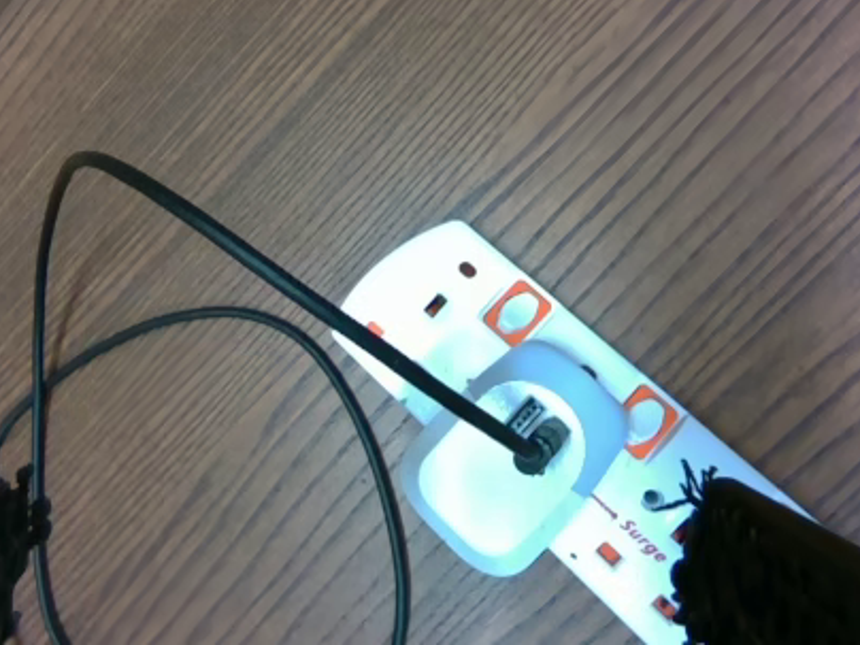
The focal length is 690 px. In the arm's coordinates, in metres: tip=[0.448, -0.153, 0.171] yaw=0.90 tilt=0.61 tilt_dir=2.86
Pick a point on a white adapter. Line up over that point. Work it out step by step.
White adapter: at (488, 503)
Spot straight below the gripper: (467, 425)
Gap right in the picture ≈ 0.006 m
Gap up in the picture ≈ -0.022 m
Picture right, in the arm's axes = (cos(yaw), sin(yaw)) = (cos(0.90), sin(0.90)) = (0.622, 0.783)
Picture up, in the arm's axes = (-sin(yaw), cos(yaw)) = (-0.783, 0.622)
Move = gap right × picture right + gap up × picture up = 0.006 × (0.622, 0.783) + (-0.022) × (-0.783, 0.622) = (0.021, -0.009) m
New position = tip + move = (0.448, -0.153) + (0.021, -0.009) = (0.469, -0.162) m
Length of the move = √(0.021² + (-0.009)²) = 0.023 m
Already lined up (within 0.02 m)? 0.023 ≥ 0.02, so no
